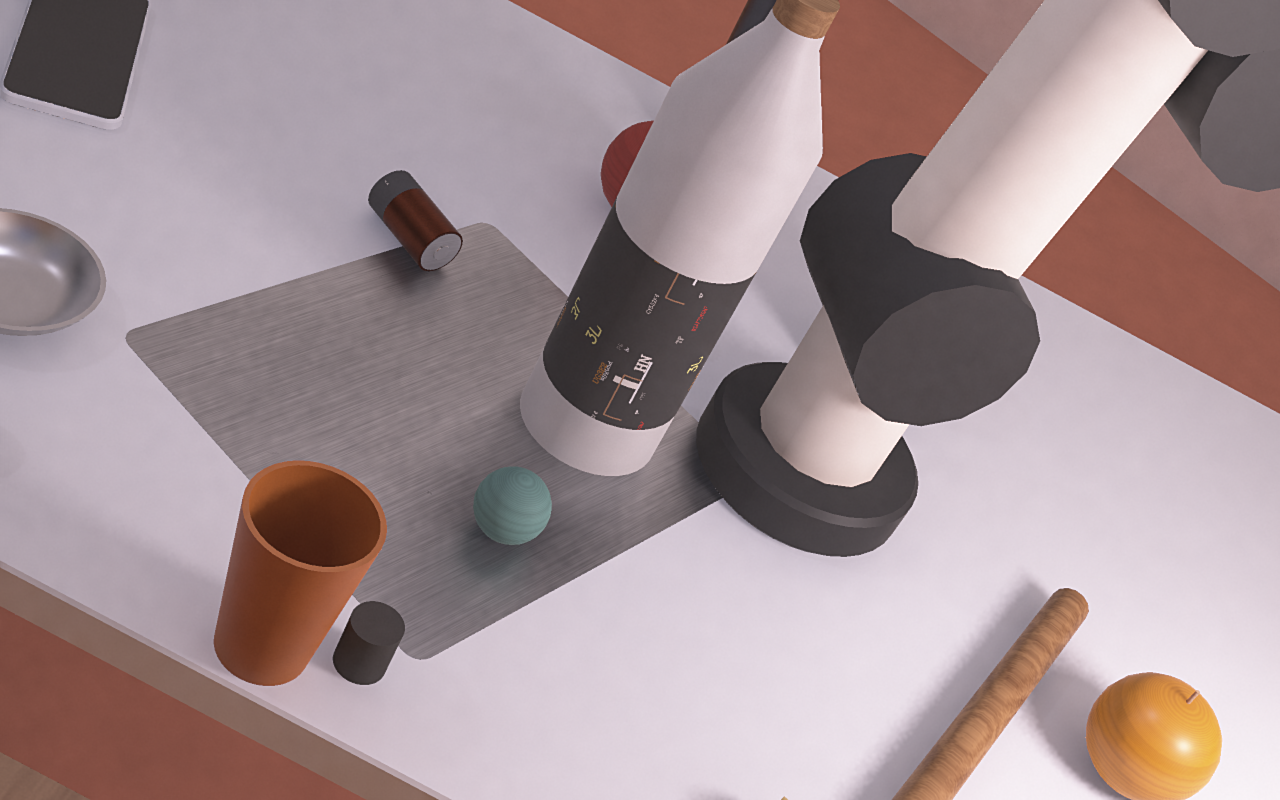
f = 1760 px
Determine whether the cap at (x=368, y=642) is located at a distance greater than 1.7 m from the camera.
A) Yes
B) No
=> B
Which one is closer up, the battery at (x=415, y=220) or the ball at (x=512, y=505)?
A) the battery
B) the ball
=> B
Tell me how far into the scene the bottle at (x=682, y=243) sits, measured from the camera.
A) 0.933 m
B) 1.784 m
C) 3.411 m
=> A
How far is the spot at pixel (x=156, y=649) from where the picture was taken?
A) 1.758 m
B) 0.188 m
C) 0.834 m
D) 0.396 m
=> C
Are the camera and the spot at pixel (x=103, y=309) separated by more than 2.2 m?
A) Yes
B) No
=> B
how far is it the ball at (x=512, y=505) to the bottle at (x=682, y=243)
A) 0.320 m
B) 0.086 m
C) 0.614 m
D) 0.166 m
=> D
